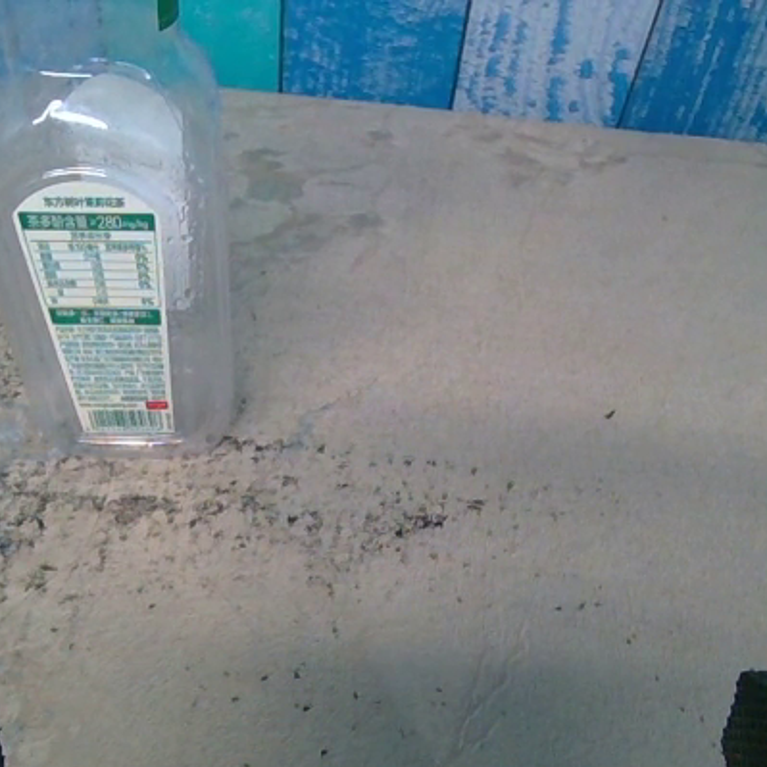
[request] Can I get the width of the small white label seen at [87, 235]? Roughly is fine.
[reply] 3cm
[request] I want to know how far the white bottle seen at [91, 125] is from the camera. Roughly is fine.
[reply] 16cm
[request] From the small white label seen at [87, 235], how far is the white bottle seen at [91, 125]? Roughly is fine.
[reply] 2cm
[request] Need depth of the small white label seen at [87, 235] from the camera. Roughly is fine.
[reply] 17cm
